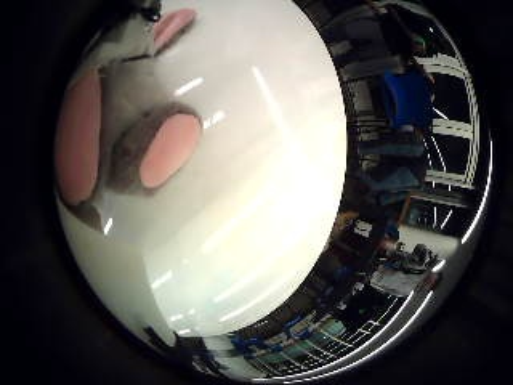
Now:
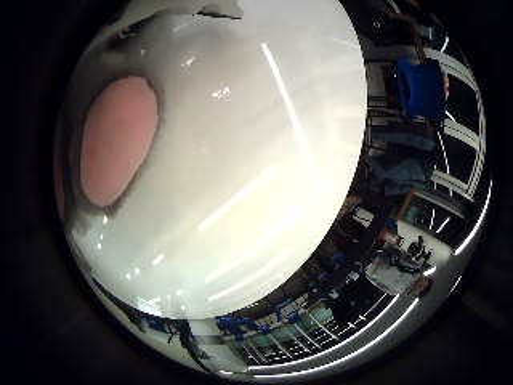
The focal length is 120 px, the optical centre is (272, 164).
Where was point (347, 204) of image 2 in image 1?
[344, 219]
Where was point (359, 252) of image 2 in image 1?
[362, 263]
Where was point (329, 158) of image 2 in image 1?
[315, 198]
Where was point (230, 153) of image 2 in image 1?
[250, 212]
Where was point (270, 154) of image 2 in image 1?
[274, 208]
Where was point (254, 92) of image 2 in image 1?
[262, 173]
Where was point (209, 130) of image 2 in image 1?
[237, 201]
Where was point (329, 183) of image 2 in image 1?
[317, 215]
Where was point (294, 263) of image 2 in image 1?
[296, 278]
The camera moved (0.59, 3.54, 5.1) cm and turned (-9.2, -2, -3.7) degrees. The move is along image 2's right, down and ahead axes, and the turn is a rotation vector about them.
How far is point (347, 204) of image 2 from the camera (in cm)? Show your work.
In image 1: (344, 219)
Lens distortion: too large to triangulate
Depth by eye ~ 87.8 cm
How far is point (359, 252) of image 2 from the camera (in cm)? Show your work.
In image 1: (362, 263)
Lens distortion: too large to triangulate
Depth by eye ~ 57.5 cm
